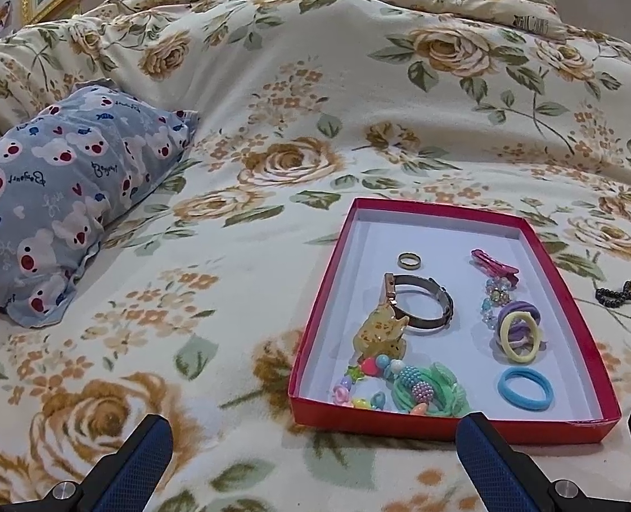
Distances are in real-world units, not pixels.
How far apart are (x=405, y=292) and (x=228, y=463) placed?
7.89 inches

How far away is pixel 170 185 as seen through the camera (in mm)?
633

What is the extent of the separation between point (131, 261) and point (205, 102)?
1.373 ft

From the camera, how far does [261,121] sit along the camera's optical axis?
2.081 ft

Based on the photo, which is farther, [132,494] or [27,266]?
[27,266]

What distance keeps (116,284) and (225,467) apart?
30.6cm

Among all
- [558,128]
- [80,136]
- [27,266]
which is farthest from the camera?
[558,128]

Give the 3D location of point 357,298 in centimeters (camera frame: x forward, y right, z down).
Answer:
(29.3, 3.6, 3.6)

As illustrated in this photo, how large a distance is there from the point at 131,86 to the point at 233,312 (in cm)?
68.5

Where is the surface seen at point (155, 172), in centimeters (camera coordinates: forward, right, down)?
(61.9, -31.0, -17.5)

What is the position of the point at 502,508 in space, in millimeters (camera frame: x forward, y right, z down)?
(63, 51, 64)

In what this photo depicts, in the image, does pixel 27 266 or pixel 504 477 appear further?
pixel 27 266

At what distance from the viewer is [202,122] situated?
687 mm

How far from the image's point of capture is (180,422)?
0.22m

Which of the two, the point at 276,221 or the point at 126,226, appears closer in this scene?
the point at 276,221

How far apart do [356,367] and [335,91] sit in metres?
0.54

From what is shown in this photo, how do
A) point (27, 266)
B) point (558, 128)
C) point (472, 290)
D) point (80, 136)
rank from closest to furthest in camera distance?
point (472, 290), point (27, 266), point (80, 136), point (558, 128)

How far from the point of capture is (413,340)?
0.24 metres

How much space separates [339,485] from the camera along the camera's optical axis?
0.499ft

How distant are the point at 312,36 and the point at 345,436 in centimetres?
67.2

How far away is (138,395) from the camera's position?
244 millimetres

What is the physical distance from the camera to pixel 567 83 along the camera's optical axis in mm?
514

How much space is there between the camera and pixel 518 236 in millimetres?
376
